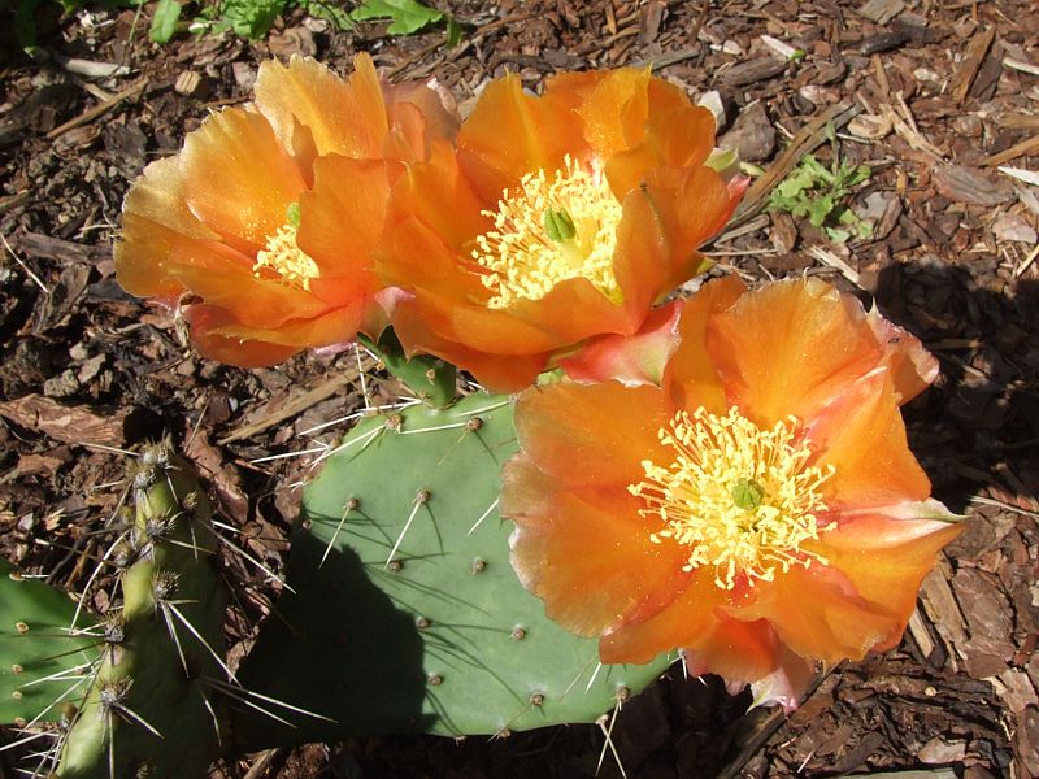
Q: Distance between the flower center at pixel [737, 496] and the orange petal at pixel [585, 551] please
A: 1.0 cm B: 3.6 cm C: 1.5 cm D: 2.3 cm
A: B
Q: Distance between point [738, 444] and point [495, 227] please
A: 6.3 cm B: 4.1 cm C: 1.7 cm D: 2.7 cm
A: A
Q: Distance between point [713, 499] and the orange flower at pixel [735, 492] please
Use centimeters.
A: 0.5 cm.
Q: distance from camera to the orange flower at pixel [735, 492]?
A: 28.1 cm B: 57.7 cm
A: A
